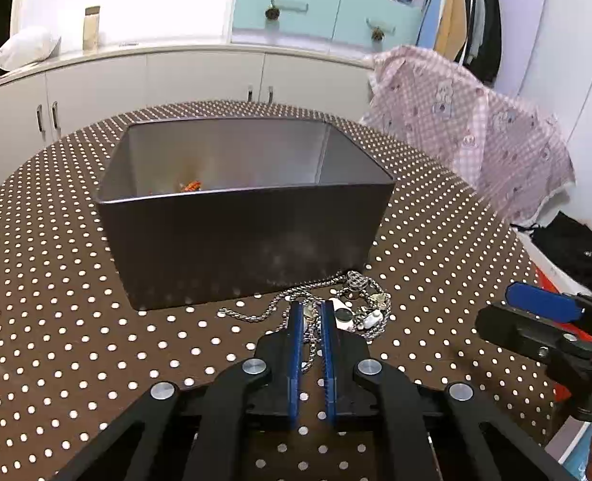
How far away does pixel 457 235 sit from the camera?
0.237 m

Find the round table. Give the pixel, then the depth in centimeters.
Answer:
[71, 323], 12.0 centimeters

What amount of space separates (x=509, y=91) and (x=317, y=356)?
5.033ft

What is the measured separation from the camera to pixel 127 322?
0.131 metres

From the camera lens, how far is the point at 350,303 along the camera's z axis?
16.5 centimetres

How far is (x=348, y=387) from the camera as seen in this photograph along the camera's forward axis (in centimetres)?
7.4

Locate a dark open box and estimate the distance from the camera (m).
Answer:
[243,237], 0.130 m

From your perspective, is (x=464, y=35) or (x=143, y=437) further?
(x=464, y=35)

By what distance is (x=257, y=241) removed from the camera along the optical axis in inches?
5.29

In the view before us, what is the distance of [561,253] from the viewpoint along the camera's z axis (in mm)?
775

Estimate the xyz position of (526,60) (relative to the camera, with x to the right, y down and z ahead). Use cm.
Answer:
(106.4, -84.7, 86.2)

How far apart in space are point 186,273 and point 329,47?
1082 millimetres

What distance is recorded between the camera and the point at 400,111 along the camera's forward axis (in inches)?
36.61

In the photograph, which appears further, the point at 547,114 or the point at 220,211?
the point at 547,114

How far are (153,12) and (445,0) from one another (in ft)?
4.006

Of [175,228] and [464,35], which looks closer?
[175,228]

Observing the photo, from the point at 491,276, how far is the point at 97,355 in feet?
0.897

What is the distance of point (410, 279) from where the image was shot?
0.611ft

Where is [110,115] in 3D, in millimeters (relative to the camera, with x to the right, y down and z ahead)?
(-606, -399, 758)

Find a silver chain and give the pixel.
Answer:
(312, 338)
